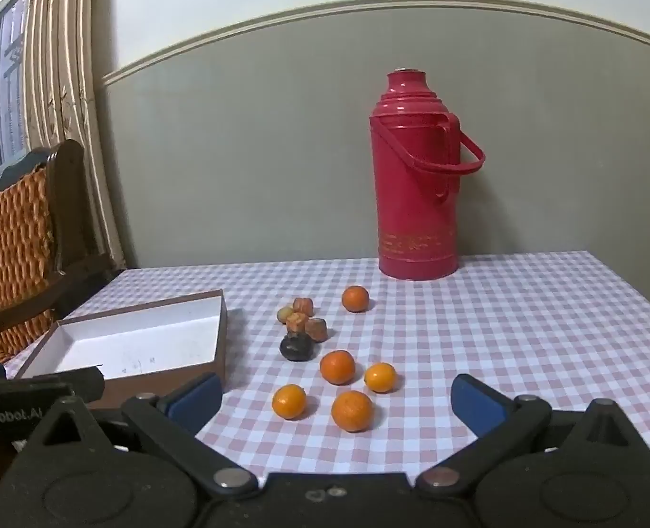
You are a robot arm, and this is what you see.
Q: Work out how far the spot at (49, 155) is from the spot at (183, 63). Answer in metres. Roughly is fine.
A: I get 0.43 metres.
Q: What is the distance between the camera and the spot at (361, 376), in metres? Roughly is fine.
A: Maybe 0.38 metres.
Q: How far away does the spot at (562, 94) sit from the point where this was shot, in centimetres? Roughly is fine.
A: It's 56 centimetres away.
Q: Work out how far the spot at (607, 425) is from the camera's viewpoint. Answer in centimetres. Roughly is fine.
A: I'd say 6 centimetres.
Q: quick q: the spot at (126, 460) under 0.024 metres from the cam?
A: no
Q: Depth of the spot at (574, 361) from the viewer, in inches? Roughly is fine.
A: I'd say 13 inches.
